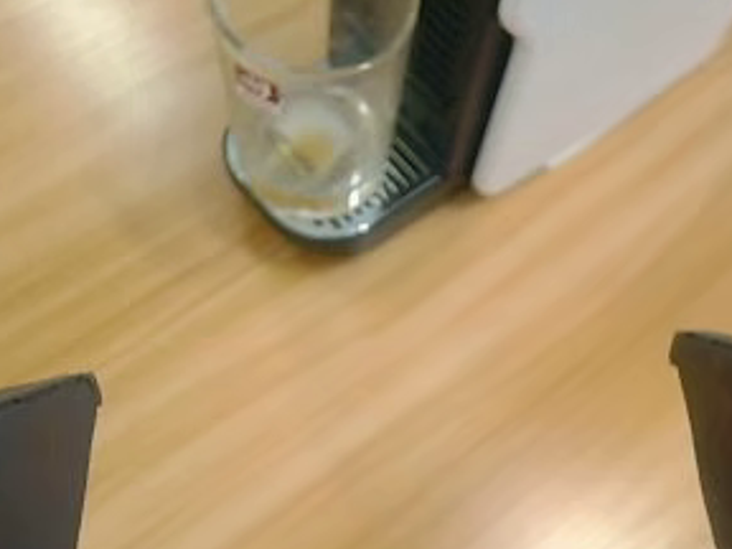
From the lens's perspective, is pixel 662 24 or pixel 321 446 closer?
pixel 321 446

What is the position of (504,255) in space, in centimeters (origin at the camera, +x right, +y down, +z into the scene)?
(6.5, -0.9, 36.0)

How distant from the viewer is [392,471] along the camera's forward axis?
300mm

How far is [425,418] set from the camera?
0.314 meters

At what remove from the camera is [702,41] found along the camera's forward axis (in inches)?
16.03

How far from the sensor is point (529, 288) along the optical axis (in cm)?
35.2

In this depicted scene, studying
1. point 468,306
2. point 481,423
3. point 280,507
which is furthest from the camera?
point 468,306

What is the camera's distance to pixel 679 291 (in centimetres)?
35.7

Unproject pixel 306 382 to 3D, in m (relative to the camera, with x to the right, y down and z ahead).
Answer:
(-0.026, 0.045, 0.318)

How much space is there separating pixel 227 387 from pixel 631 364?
0.179 meters

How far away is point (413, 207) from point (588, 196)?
3.74 inches

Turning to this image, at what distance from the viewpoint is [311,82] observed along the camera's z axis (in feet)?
0.880

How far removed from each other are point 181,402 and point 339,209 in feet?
0.343

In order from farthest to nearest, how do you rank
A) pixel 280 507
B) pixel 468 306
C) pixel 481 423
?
pixel 468 306
pixel 481 423
pixel 280 507

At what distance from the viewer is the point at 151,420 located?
30.5cm

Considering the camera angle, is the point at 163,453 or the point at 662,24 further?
the point at 662,24

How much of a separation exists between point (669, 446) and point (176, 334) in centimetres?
21.8

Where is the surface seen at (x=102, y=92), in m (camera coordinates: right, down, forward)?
(-0.126, -0.084, 0.390)

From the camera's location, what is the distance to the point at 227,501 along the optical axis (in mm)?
289

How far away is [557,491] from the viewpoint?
0.301 meters

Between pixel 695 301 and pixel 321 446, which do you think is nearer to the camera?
pixel 321 446

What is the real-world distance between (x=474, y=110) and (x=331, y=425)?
140 mm

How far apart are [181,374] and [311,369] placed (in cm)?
5.4
